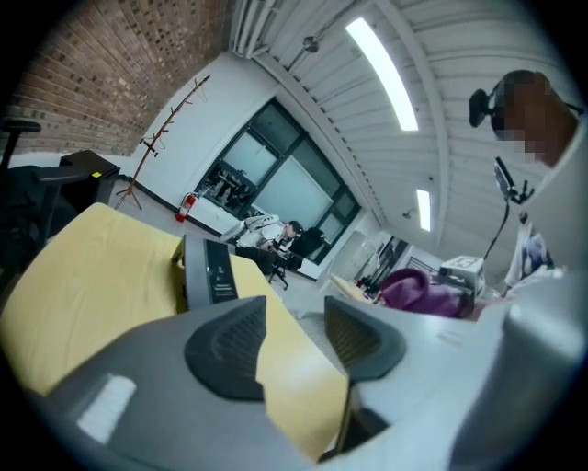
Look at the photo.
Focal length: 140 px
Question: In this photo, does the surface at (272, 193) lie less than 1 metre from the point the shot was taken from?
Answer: No

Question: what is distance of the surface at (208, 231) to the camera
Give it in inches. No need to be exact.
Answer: 77 inches

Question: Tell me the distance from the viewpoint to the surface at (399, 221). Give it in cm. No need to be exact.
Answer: 330 centimetres

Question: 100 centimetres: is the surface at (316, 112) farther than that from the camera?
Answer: Yes

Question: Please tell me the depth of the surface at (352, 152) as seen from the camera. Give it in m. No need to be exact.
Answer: 2.41 metres

